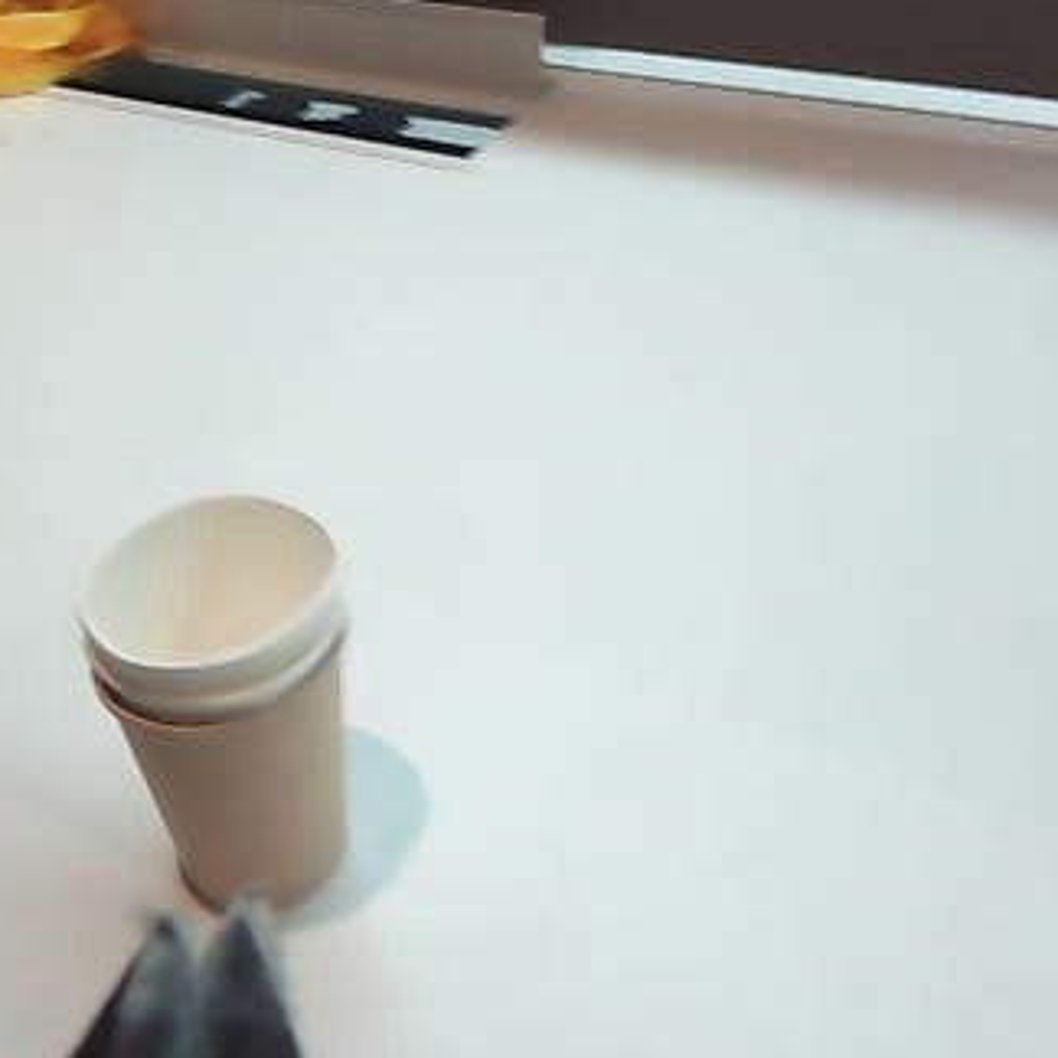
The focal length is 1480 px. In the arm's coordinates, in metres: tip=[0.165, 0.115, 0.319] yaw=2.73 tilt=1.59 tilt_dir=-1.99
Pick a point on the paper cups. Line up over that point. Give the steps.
Paper cups: pixel (223, 693)
Going straight down, the gripper lands: below the image
Error right in the image ≈ -0.051 m
Error up in the image ≈ 0.232 m
Image right, in the arm's axes = (cos(yaw), sin(yaw)) = (cos(2.73), sin(2.73)) = (-0.916, 0.400)
Image up, in the arm's axes = (-sin(yaw), cos(yaw)) = (-0.400, -0.916)
Move = error right × image right + error up × image up = -0.051 × (-0.916, 0.400) + 0.232 × (-0.400, -0.916) = (-0.046, -0.233) m
New position = tip + move = (0.165, 0.115) + (-0.046, -0.233) = (0.119, -0.118) m
Distance to move = √((-0.046)² + (-0.233)²) = 0.237 m
Lined up before moving (within 0.02 m)? 0.237 ≥ 0.02, so no
